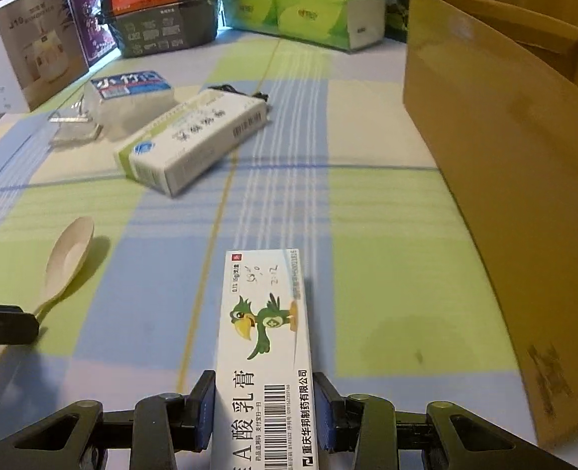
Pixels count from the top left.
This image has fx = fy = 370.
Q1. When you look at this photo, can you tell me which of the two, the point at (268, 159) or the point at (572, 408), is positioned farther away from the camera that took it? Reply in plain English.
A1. The point at (268, 159), I'd say.

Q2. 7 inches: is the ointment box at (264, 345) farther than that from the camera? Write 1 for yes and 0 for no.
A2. 0

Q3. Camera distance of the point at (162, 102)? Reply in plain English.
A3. Somewhere near 14.1 inches.

